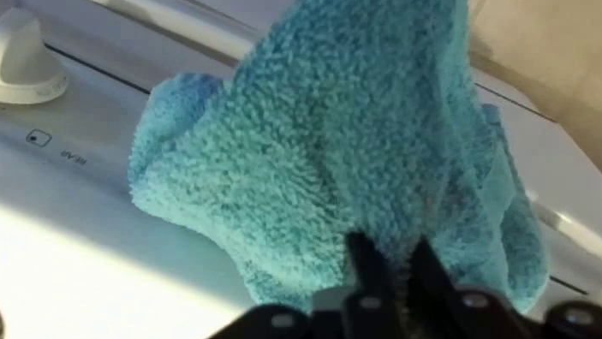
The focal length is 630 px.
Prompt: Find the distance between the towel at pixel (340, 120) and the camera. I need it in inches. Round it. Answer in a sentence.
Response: By my estimate, the towel at pixel (340, 120) is 7in from the camera.

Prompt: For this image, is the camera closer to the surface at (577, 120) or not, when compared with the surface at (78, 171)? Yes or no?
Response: no

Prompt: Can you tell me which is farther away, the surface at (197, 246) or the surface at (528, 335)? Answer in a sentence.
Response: Between the surface at (528, 335) and the surface at (197, 246), the one that lies farther from the camera is the surface at (197, 246).

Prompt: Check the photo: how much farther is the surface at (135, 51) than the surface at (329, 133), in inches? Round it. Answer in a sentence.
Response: Taking the surface at (329, 133) as the reference, the surface at (135, 51) is farther away by 9in.

